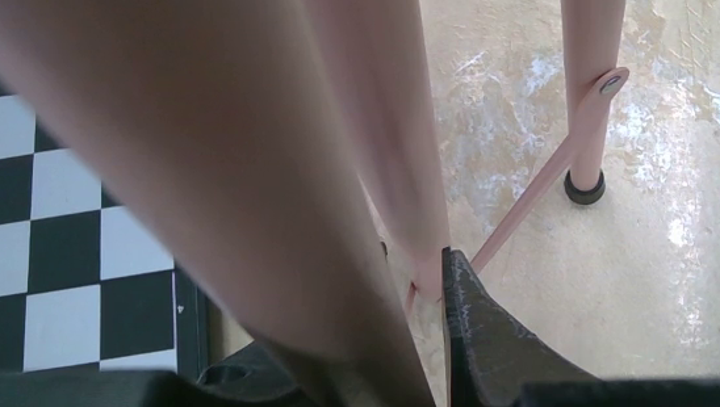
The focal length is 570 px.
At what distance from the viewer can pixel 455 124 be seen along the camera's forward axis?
0.299 meters

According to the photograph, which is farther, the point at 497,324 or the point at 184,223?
the point at 497,324

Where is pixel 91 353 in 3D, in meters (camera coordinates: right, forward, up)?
(-0.123, 0.287, -0.069)

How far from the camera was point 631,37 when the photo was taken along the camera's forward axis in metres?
0.291

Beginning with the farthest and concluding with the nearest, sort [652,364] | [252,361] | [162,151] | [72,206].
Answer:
[72,206] > [652,364] > [252,361] > [162,151]

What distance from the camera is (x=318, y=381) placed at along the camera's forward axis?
71mm

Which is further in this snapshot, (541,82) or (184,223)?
(541,82)

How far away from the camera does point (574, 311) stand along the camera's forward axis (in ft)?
0.877

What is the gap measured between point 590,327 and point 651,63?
14.7 cm

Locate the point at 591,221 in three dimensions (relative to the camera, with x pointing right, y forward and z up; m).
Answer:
(0.118, 0.275, -0.009)

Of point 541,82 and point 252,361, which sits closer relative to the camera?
point 252,361

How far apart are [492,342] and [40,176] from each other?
0.958 ft

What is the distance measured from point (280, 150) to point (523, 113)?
0.269m

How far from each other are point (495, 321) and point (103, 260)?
9.78 inches

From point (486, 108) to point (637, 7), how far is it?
106 mm

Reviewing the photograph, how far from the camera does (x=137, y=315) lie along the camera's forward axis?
0.941ft

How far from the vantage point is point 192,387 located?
0.130 feet

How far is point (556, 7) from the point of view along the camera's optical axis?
303 millimetres

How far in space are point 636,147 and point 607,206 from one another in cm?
3.6

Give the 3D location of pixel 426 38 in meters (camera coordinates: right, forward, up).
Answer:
(0.038, 0.313, 0.093)

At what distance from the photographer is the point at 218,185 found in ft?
0.145

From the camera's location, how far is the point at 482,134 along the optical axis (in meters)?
0.295

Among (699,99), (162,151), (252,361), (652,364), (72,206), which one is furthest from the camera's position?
(72,206)
